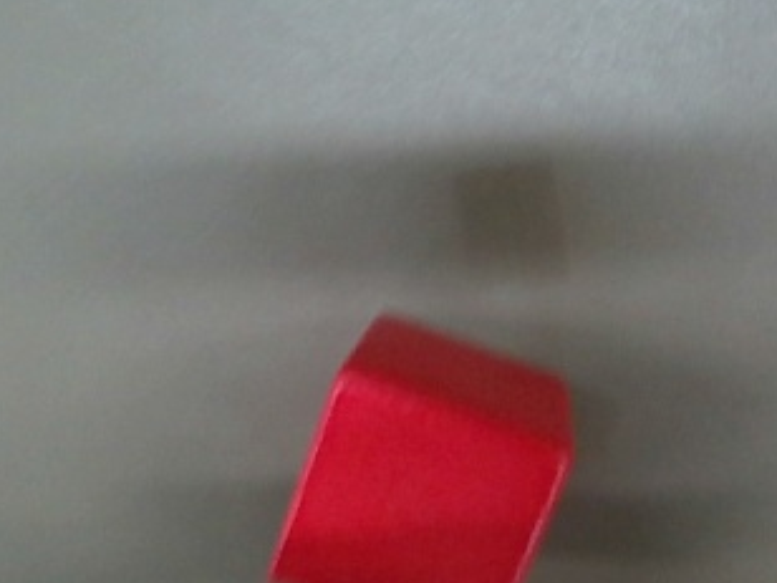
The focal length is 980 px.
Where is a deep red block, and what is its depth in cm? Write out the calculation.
Position in the image: (440, 458)
Endpoints: (312, 443), (543, 524)
Apparent size = sqrt((543 - 312)^2 + (524 - 443)^2) = 245 px
Actual size: about 5.0 cm
Distance from the camera = focal length * actual size / apparent size = 980 * 5.0 / 245 = 20.0 cm
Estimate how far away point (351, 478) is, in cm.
19.9
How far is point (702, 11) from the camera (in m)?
0.228
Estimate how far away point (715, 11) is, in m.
0.228
